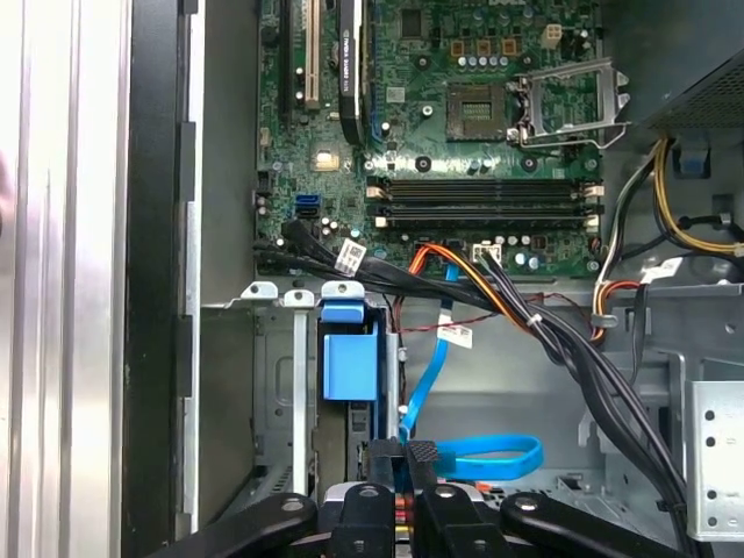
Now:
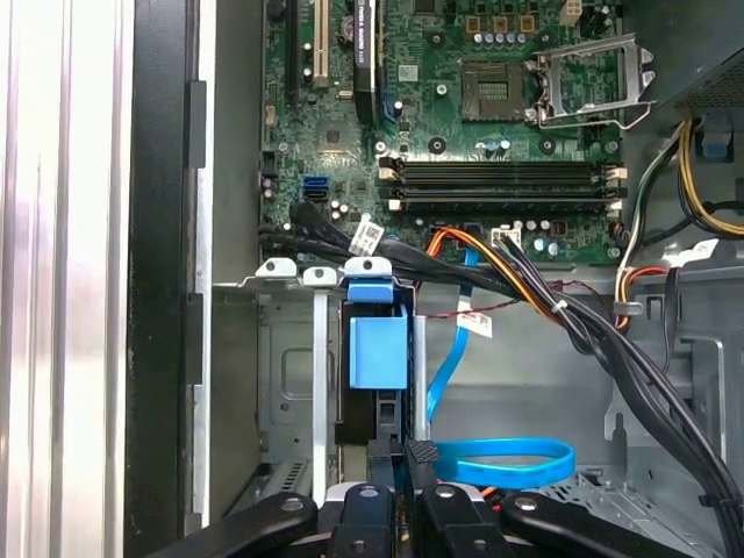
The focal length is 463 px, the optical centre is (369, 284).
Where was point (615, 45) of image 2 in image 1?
[593, 68]
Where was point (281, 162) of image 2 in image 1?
[275, 180]
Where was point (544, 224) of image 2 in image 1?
[525, 240]
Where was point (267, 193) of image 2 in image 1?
[262, 210]
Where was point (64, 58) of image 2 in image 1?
[72, 82]
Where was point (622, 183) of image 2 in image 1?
[601, 199]
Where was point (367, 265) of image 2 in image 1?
[342, 288]
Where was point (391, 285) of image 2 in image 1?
[362, 307]
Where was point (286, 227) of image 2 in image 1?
[279, 242]
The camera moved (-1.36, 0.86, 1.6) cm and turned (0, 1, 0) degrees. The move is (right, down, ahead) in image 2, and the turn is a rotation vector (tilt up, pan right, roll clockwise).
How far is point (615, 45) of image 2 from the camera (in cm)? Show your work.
In image 1: (593, 68)
Lens distortion: small
With the camera's turn undone = (593, 68) rotated by (0, -1, 0) degrees = (583, 70)
Shift in x = 583 − 615 = -32 px
Pixels from centre = 583 − 369 = 214 px
Depth = (focal length × move right − pixels from centre × move ahead) / shift = (463 × (-1.36) − 214 × 1.6) / (-32) = (-629.68 − 342.4) / (-32) = -972.08 / (-32) = 30.4 cm
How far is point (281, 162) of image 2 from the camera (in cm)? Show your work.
In image 1: (275, 180)
Lens distortion: small
With the camera's turn undone = (275, 180) rotated by (0, -1, 0) degrees = (267, 180)
Shift in y = 180 − 162 = 18 px
Pixels from centre = 180 − 284 = -104 px
Depth = (focal length × move down − pixels from centre × move ahead) / shift = (463 × 0.86 − (-104) × 1.6) / 18 = (398.18 − (-166.4)) / 18 = 564.58 / 18 = 31.4 cm
